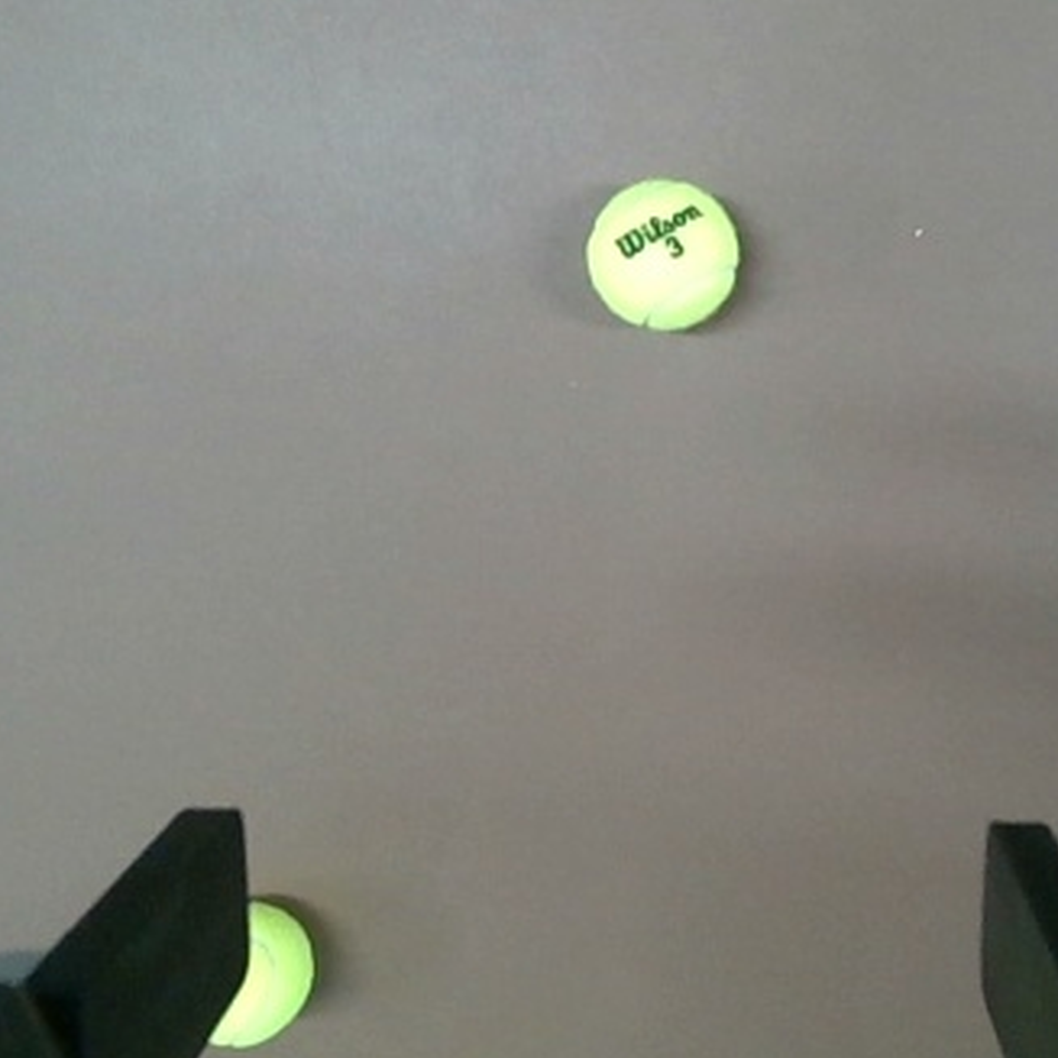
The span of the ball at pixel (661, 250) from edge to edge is 3 inches.
